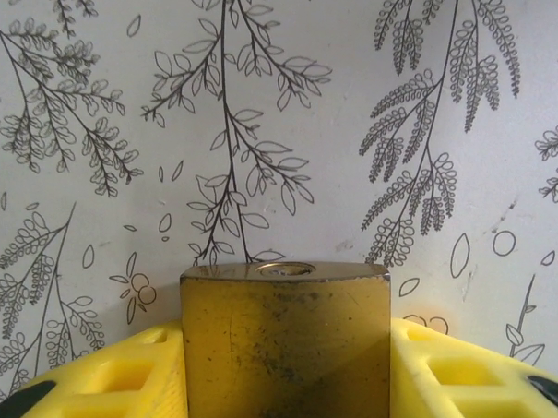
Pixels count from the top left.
Input: Estimate depth: the spot at pixel (125, 370). (Unit: inches) Answer in JSON.
Output: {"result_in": 2.8}
Input: Is the separation between the spot at pixel (0, 365) and the camera under 2.1 in? Answer in JSON.
Output: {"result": false}
Input: For the log: distance between the brass padlock at pixel (287, 327) and the floral bench at pixel (263, 123) in inches? Answer in JSON.
Output: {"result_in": 1.9}
